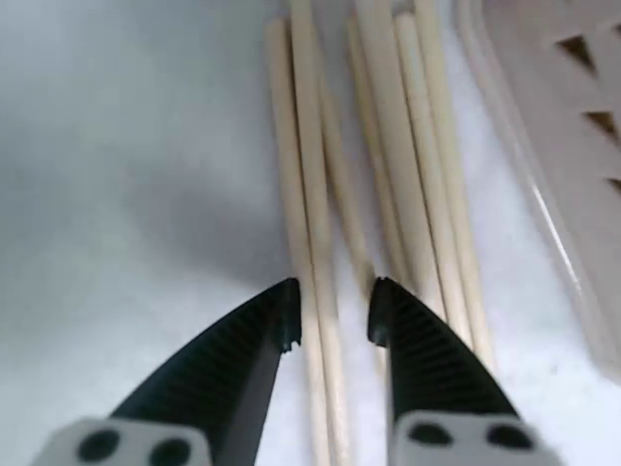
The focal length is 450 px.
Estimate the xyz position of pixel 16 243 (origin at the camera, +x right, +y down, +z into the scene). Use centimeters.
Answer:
(-8.1, 0.3, 12.5)

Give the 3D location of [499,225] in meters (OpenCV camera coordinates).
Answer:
(0.058, -0.002, 0.137)

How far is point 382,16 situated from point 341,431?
123 millimetres

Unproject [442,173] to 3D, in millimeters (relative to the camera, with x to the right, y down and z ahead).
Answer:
(38, -17, 128)

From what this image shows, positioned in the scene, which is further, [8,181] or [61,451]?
[8,181]

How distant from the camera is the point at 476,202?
13.5cm

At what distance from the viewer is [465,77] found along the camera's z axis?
128 mm

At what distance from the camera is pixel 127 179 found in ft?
0.412

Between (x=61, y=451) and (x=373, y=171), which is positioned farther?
(x=373, y=171)

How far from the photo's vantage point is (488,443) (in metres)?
0.072

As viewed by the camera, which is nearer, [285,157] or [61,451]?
[61,451]

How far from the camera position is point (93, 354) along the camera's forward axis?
134 mm

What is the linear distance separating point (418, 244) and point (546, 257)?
0.146 ft

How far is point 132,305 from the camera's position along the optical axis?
5.22 inches

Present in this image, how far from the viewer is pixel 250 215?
0.430 ft

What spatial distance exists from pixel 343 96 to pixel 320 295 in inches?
2.31

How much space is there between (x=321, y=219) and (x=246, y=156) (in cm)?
2.8

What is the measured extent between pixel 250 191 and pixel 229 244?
0.017m

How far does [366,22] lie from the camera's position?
4.59 inches

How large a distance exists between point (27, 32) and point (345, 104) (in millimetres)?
85

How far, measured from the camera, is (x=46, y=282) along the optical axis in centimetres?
12.9
